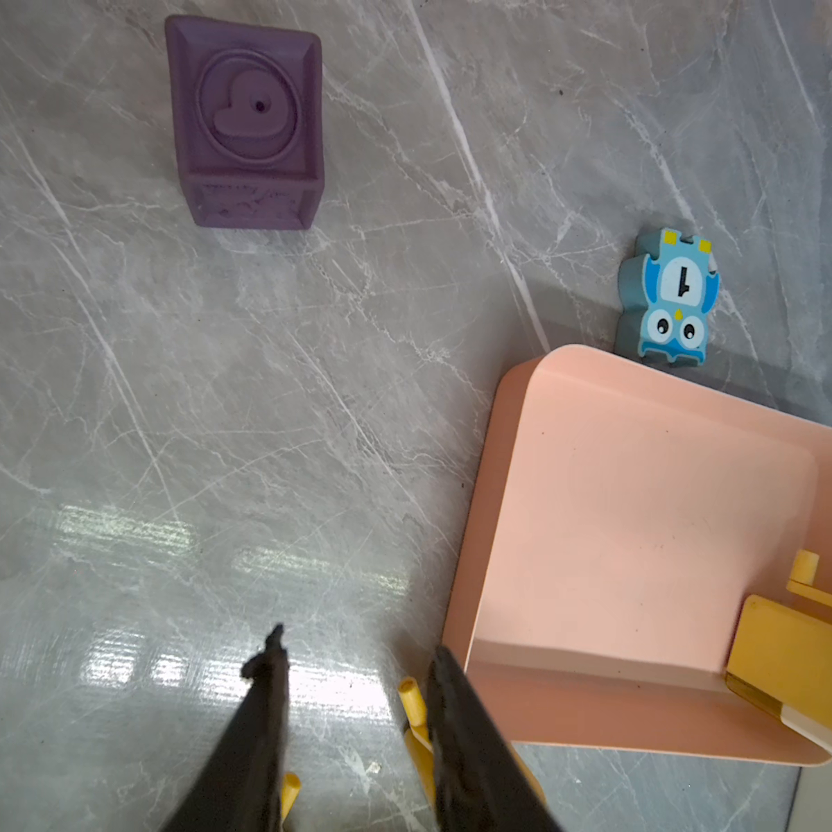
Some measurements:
Should a rope on the dark purple cube near <246, 73> be pulled rightwards to centre it in the frame? -> yes
To centre the dark purple cube near <246, 73> by extending the frame, which side should I extend, right or left? -> left
